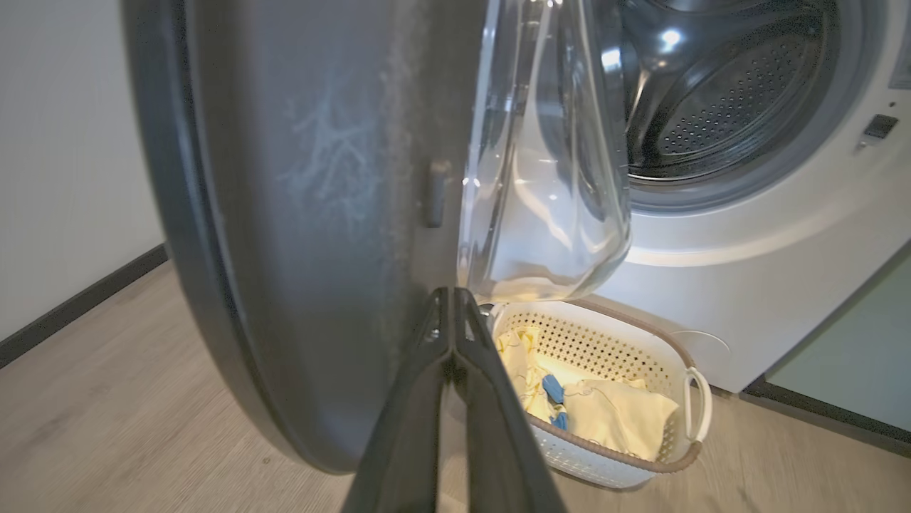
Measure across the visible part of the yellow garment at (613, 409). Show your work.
Real size ≈ 14.5 cm
Edges: (564, 390), (663, 429)
Size in pixels = √((663 − 564)² + (429 − 390)²) = 106 px
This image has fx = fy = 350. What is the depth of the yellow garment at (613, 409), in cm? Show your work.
Distance from the camera = focal length × real size / size in pixels = 350 × 14.5 / 106 = 47.9 cm
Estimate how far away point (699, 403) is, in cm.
51.6
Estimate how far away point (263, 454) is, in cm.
53.2
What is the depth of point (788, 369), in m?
0.510
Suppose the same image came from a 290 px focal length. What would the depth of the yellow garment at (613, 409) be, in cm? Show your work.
Distance from the camera = focal length × real size / size in pixels = 290 × 14.5 / 106 = 39.7 cm
